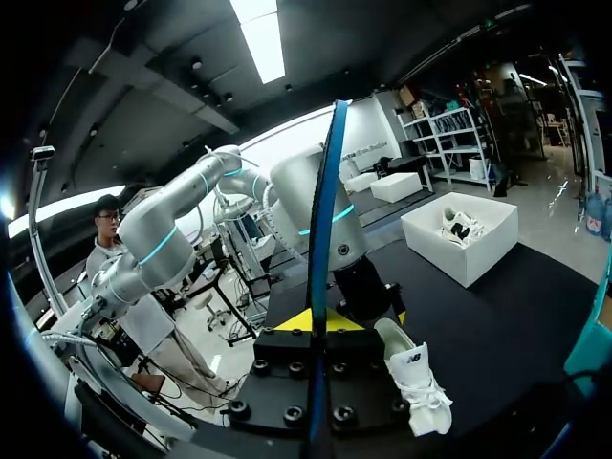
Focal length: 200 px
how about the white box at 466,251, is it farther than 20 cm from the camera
yes
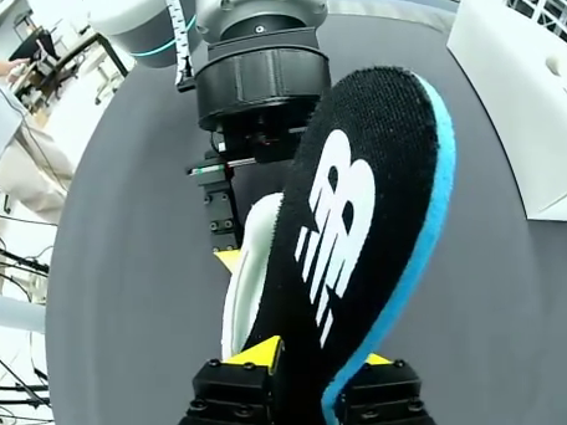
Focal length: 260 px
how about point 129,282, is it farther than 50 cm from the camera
no
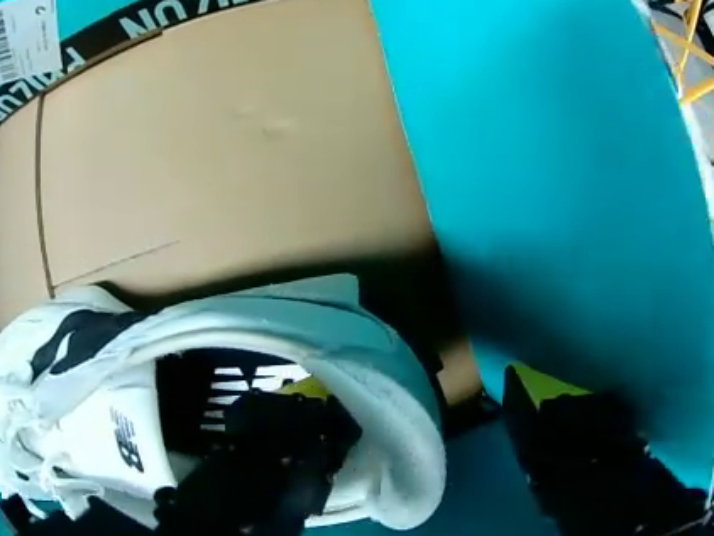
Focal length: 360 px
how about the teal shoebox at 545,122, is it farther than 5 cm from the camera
yes
